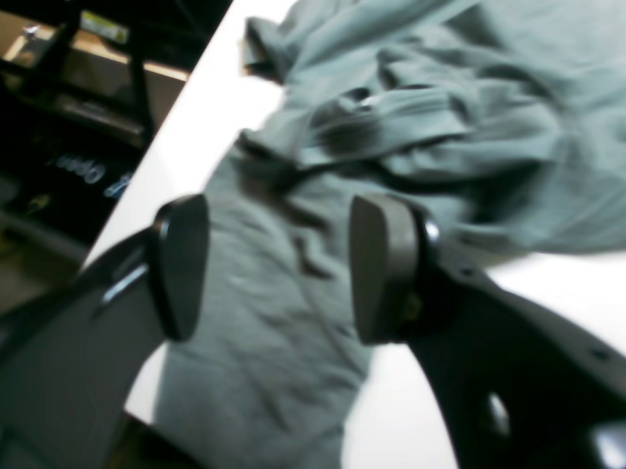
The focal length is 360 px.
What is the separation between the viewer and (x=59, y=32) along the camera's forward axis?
92.4cm

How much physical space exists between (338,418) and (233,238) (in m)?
0.150

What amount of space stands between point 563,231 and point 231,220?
0.239 metres

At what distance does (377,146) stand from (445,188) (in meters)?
0.061

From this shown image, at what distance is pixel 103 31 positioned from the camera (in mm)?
457

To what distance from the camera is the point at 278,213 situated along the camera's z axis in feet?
0.926

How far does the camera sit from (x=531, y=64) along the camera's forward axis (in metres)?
0.292

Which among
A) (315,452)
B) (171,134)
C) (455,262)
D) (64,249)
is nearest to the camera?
(455,262)

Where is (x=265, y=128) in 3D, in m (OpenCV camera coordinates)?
(-0.037, -0.080, 0.266)

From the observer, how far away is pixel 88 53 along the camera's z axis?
931 millimetres

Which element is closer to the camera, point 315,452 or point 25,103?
point 315,452

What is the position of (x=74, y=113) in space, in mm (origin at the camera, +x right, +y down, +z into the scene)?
(-603, -308, 847)

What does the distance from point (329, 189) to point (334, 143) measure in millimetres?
35

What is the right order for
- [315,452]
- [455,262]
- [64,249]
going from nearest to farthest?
[455,262] < [315,452] < [64,249]

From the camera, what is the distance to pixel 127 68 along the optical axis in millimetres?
900

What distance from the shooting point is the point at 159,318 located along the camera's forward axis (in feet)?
0.311

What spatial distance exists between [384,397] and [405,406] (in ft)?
0.046

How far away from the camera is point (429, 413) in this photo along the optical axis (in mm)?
230

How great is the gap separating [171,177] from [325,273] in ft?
0.526

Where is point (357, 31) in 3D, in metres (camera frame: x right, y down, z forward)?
(0.036, -0.171, 0.304)

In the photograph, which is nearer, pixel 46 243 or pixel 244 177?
pixel 244 177

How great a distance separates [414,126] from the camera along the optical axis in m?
0.238

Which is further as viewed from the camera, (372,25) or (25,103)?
(25,103)
